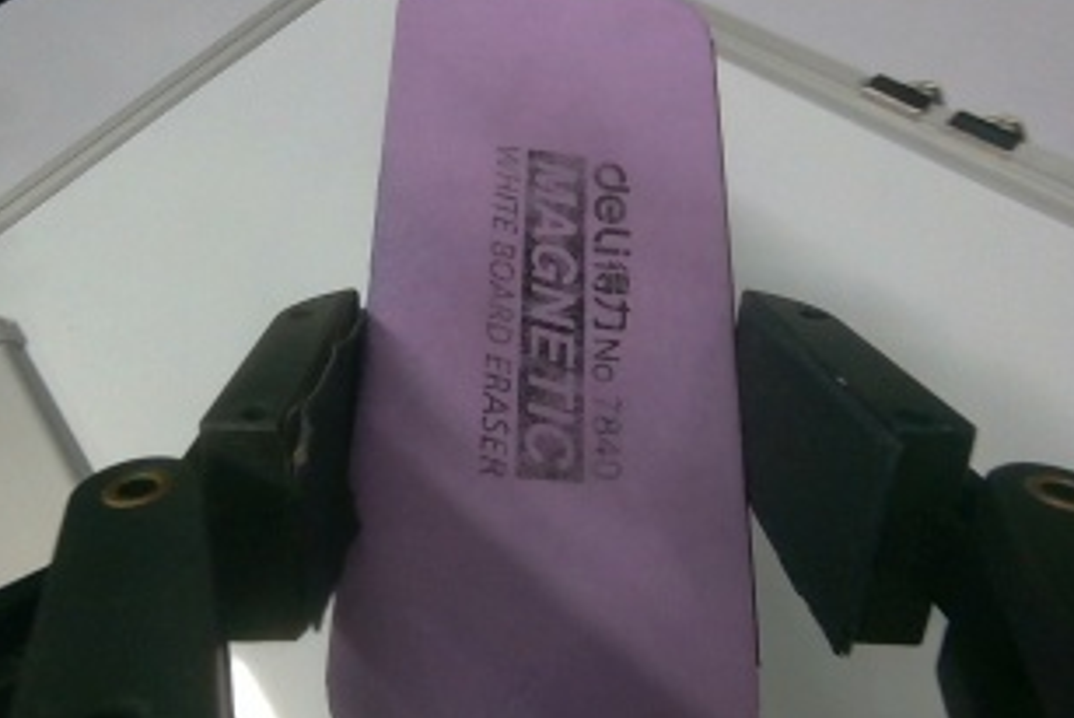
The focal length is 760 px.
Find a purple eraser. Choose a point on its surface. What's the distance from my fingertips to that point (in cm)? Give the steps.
Where the fingertips would meet: at (531, 355), depth ~ 11.2 cm
Purple eraser: at (547, 607), depth ~ 8.3 cm
Ahead = object depth - fingertip depth = 8.3 - 11.2 = -2.9 cm
Right of the fingertips ~ 0.0 cm
Down from the fingertips ~ 2.6 cm
Straight-line distance = sqrt(ahead**2 + right**2 + down**2) = sqrt((-2.9)**2 + 0.0**2 + 2.6**2) = 3.9 cm
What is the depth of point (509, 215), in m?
0.097
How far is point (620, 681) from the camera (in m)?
0.081
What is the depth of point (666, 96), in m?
0.106
